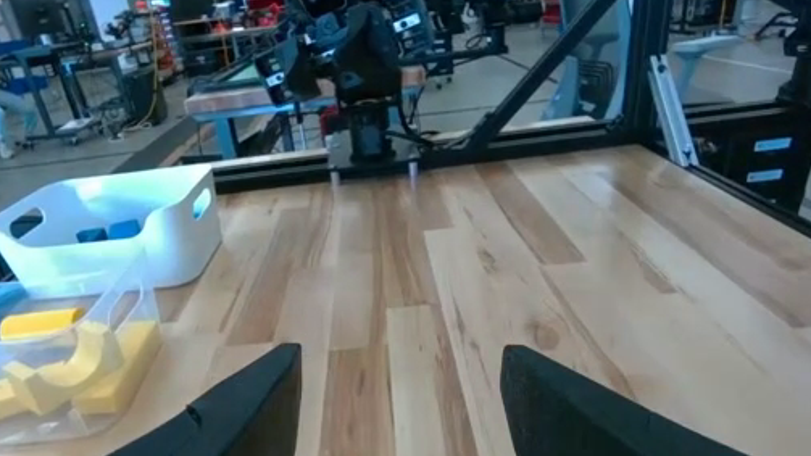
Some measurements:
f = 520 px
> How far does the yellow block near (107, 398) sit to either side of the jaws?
0.18 meters to the left.
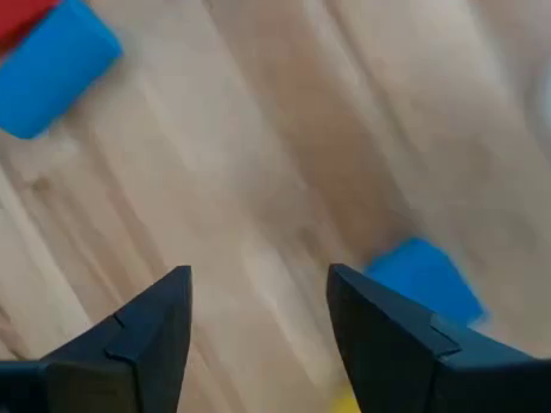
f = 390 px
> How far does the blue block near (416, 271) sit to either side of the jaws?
0.06 meters to the right.
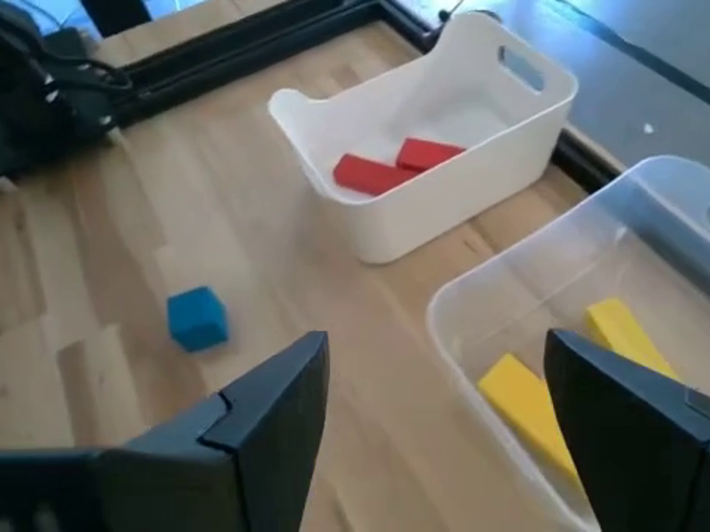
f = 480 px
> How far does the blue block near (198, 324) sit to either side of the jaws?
0.14 meters to the left.
